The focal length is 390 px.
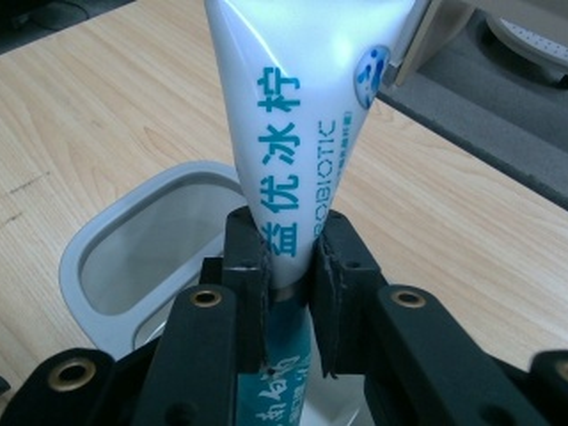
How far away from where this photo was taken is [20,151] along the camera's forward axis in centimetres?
27.2

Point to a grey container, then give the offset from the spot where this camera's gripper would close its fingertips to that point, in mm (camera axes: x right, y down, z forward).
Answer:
(132, 267), offset (-61, 16, 40)

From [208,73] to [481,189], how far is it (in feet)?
0.843

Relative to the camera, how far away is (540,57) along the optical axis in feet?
4.856

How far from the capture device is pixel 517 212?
0.318 m

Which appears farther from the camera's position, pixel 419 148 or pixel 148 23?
pixel 148 23

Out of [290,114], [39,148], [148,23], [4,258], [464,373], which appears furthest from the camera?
[148,23]

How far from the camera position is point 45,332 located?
0.206 metres

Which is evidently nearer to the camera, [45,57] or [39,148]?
[39,148]

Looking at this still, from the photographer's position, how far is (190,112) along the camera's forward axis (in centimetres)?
32.3

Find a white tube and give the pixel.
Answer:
[300, 134]

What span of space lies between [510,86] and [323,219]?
170.6 centimetres

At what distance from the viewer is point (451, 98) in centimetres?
141.0

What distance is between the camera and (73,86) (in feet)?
1.050

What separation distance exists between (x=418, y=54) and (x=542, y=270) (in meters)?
1.240

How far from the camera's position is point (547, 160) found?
1.294 meters

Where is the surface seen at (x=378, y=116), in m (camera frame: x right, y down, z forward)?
(0.085, -0.088, 0.358)

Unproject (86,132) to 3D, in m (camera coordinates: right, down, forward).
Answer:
(-0.157, -0.064, 0.293)
